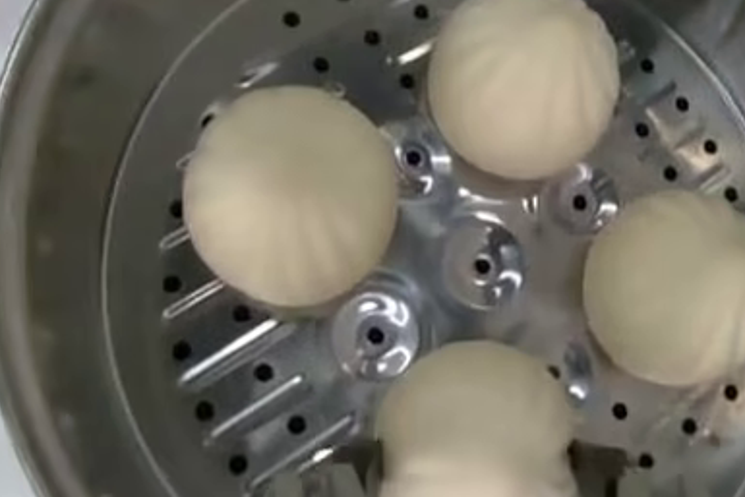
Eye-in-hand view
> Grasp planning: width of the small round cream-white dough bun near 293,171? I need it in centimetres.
6.7
